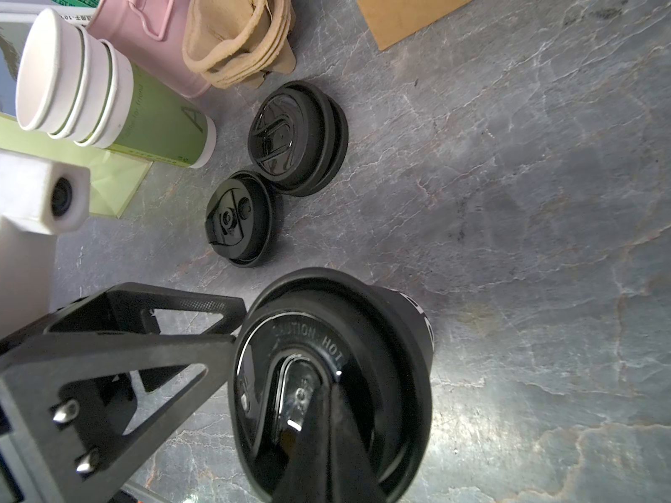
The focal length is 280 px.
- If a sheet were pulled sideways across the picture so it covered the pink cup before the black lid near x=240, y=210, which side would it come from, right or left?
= left
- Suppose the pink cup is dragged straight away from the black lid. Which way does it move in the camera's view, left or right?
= left
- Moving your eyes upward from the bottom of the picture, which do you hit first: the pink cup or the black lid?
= the black lid
